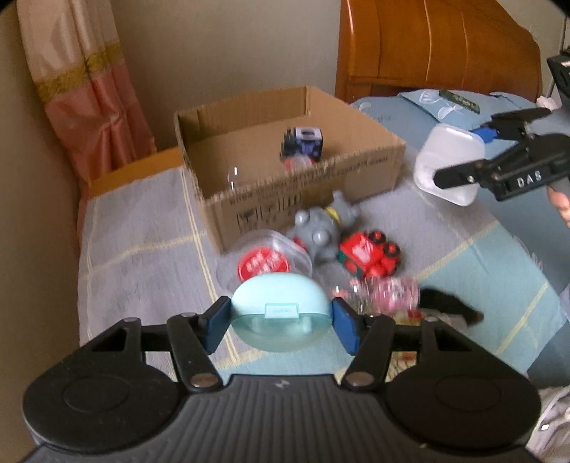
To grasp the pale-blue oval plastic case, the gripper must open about 1.9 in.
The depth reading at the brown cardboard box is 16.4 in.
